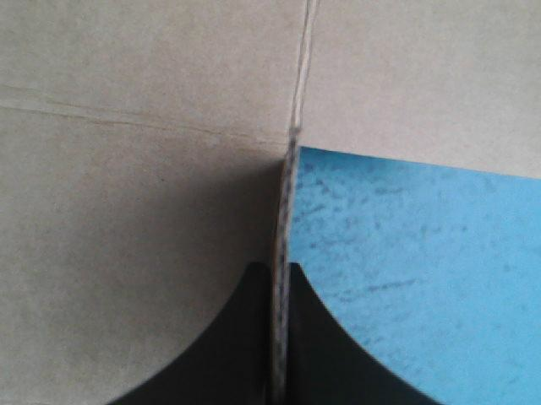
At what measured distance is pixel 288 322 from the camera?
0.289 feet

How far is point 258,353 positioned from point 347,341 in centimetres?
1.7

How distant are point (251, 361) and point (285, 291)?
0.096ft

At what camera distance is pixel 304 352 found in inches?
2.96

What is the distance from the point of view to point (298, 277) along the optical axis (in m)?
0.108

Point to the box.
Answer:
[128, 168]

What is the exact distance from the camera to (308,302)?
0.095 meters

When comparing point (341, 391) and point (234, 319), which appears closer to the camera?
point (341, 391)

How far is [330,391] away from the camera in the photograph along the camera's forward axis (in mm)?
62

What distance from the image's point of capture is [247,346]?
0.252ft

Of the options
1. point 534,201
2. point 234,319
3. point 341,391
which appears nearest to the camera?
point 341,391

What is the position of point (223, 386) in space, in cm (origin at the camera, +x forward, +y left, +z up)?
(6.3, 0.7, -3.1)

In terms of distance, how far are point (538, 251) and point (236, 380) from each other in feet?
0.720

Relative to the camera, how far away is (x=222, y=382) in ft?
0.211

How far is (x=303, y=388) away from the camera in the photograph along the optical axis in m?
0.064

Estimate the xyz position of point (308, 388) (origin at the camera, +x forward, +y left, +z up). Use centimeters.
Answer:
(6.3, -0.6, -3.1)
